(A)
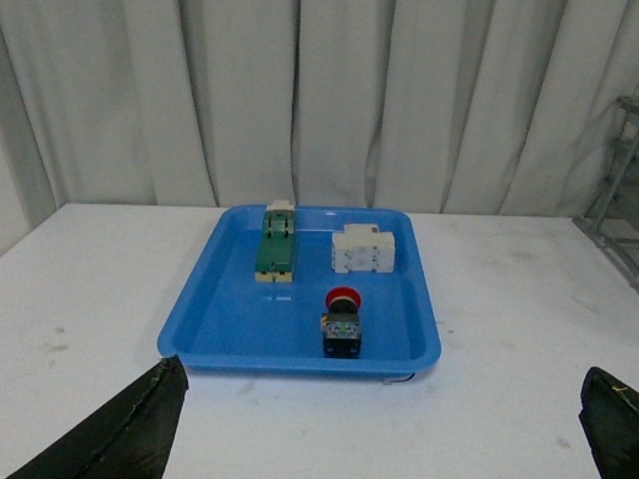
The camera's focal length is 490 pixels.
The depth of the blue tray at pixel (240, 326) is 20 in.
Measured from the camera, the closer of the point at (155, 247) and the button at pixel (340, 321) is the button at pixel (340, 321).
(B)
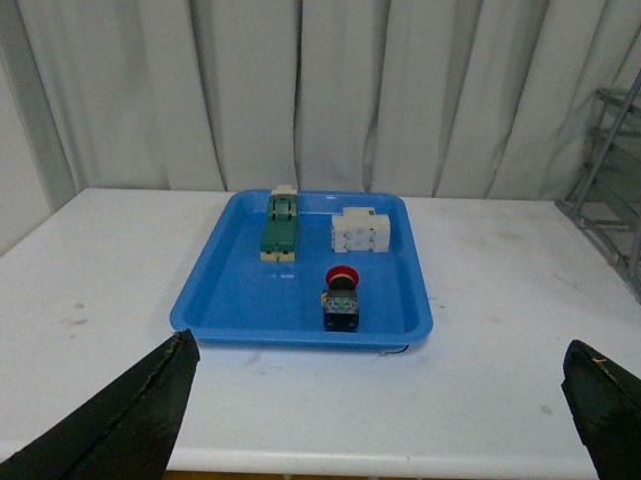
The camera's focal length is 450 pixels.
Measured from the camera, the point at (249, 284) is 21 in away.
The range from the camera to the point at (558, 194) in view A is 28 in.
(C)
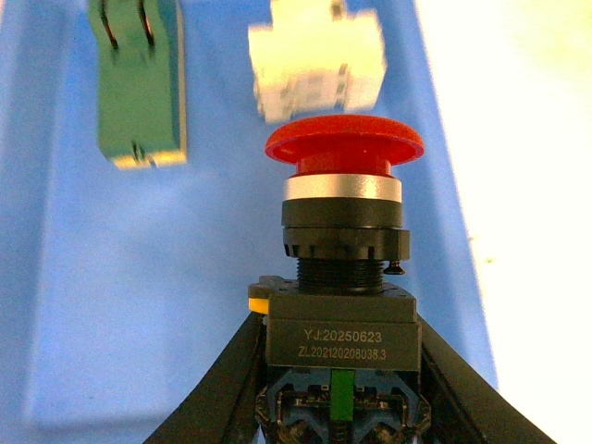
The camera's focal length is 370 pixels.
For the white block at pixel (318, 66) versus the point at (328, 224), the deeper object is the white block at pixel (318, 66).
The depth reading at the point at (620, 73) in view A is 25 in.
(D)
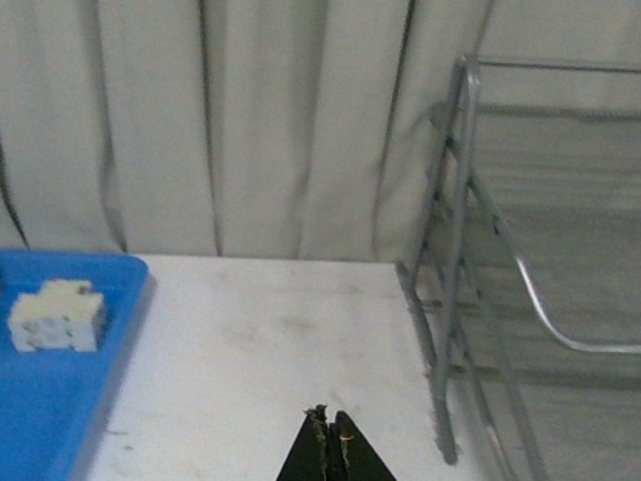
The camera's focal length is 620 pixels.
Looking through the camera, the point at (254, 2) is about 21 in away.
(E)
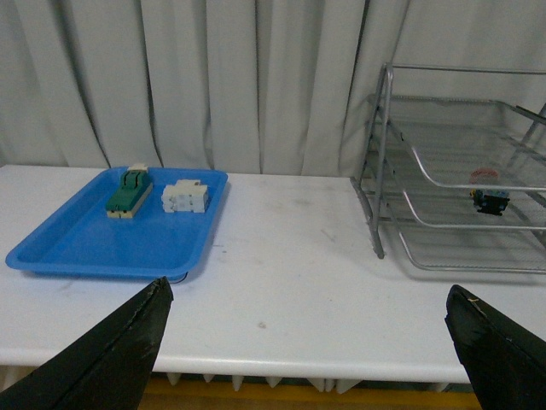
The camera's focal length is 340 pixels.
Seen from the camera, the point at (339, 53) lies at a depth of 24 in.
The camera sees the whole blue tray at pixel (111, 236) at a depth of 22 in.
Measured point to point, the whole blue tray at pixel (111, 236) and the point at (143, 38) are 14 in apart.
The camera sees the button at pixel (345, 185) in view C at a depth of 3 in.
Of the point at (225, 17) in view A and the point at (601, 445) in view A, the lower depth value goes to the point at (601, 445) in view A.
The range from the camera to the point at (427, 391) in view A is 17 in.
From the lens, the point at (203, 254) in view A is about 23 in away.
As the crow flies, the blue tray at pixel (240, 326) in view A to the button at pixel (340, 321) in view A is 4 in.
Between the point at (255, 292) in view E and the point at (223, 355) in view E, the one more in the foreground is the point at (223, 355) in view E.
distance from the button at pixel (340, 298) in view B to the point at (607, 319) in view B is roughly 12 in
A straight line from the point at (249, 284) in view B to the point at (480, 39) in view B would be 18 in long.
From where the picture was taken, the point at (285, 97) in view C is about 8 in away.
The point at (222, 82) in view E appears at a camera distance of 25 in.
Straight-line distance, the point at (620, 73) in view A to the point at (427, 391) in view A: 19 in.
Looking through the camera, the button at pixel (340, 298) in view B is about 19 in away.
